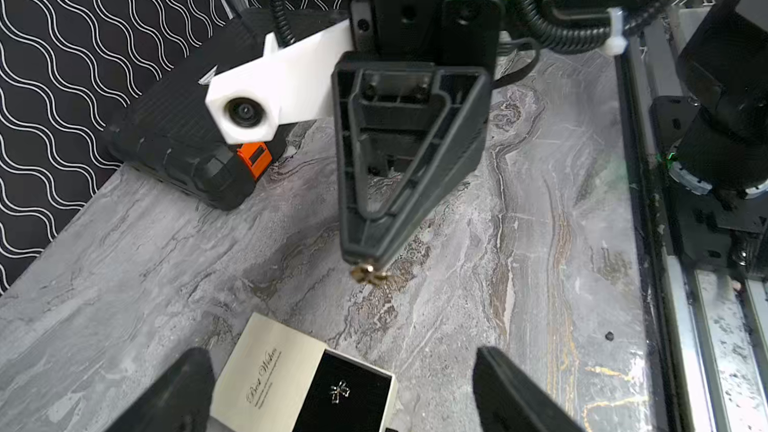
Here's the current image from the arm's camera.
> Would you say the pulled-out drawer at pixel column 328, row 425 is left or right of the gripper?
Should be left.
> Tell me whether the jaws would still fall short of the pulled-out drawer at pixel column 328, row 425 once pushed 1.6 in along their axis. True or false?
true
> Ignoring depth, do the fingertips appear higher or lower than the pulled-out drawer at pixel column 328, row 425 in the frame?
In the frame, the fingertips appear higher than the pulled-out drawer at pixel column 328, row 425.
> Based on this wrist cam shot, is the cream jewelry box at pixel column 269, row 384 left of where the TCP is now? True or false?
true
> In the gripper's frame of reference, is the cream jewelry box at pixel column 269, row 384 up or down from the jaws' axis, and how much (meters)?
It's 0.179 m down.
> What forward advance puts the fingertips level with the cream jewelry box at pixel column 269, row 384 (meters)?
About 0.113 m along the axis.
